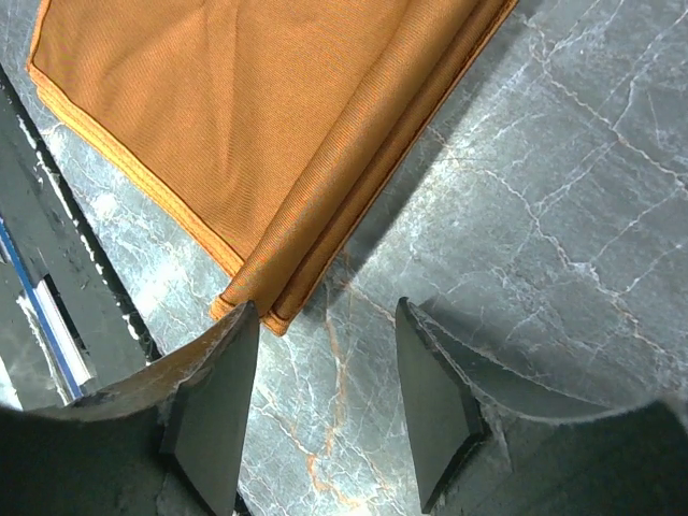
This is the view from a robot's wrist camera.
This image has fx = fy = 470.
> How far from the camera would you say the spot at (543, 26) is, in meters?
0.135
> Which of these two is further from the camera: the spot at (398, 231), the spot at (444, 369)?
spot at (398, 231)
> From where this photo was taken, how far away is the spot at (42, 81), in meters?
0.259
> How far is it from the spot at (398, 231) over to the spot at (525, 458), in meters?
0.112
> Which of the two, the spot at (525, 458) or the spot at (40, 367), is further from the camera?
spot at (40, 367)
